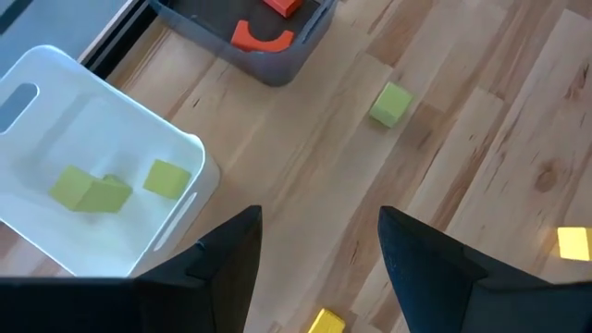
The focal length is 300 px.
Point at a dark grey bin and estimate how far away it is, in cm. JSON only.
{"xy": [277, 55], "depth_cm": 26.7}
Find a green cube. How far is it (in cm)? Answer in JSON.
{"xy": [392, 104], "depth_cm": 30.2}
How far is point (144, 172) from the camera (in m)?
0.32
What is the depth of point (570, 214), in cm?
30.5
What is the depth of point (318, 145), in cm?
32.5
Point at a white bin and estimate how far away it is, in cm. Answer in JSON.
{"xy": [111, 120], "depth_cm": 32.7}
